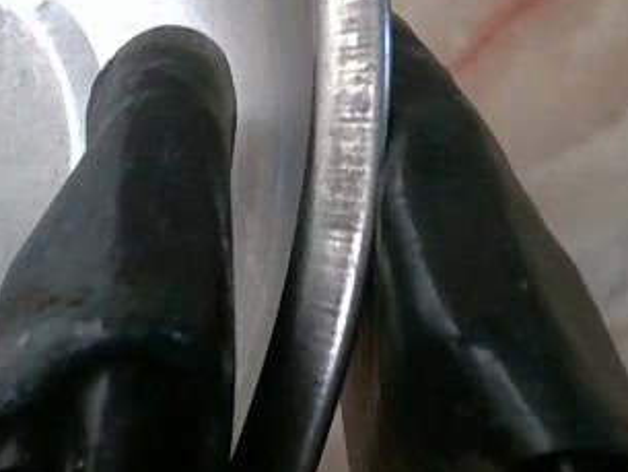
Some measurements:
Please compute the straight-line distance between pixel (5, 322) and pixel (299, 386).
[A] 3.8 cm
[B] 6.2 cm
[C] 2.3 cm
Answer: C
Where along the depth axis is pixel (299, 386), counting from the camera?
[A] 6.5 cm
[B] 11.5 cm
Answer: A
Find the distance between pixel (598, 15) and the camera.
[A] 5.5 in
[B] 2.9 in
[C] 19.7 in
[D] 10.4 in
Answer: D
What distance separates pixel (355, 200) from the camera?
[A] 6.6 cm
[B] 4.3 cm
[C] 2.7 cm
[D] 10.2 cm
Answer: A
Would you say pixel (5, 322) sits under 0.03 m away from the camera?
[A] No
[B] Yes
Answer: A
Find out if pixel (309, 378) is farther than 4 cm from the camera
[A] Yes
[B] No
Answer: A
